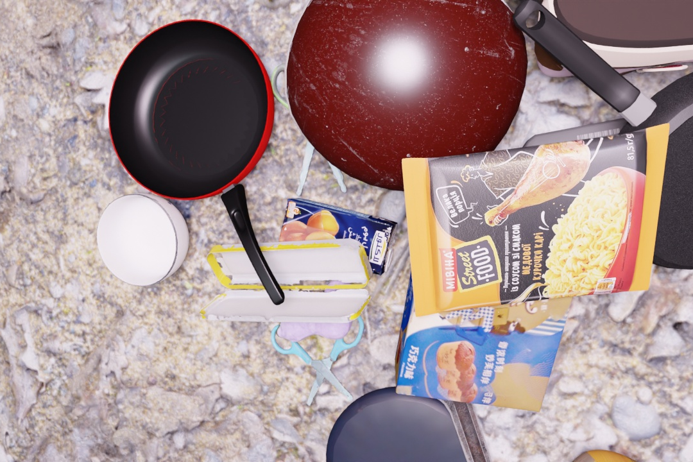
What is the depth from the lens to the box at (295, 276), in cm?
67.3
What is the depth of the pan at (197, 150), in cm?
68.6
